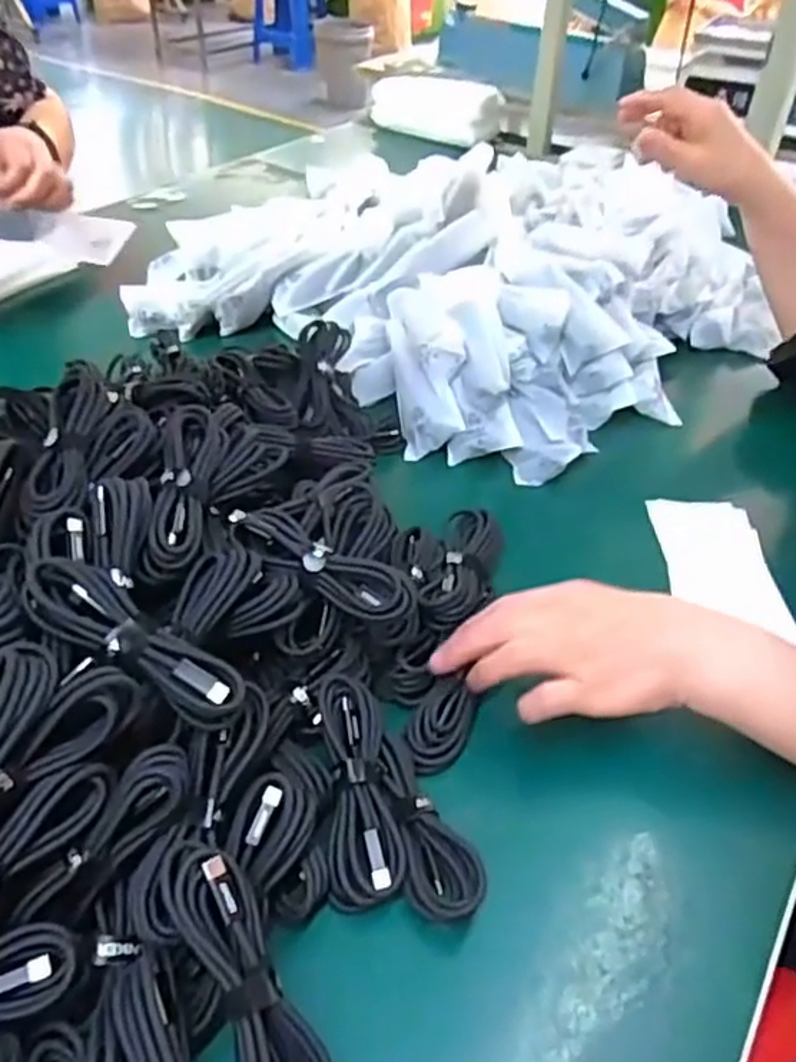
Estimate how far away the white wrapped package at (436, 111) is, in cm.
134.9
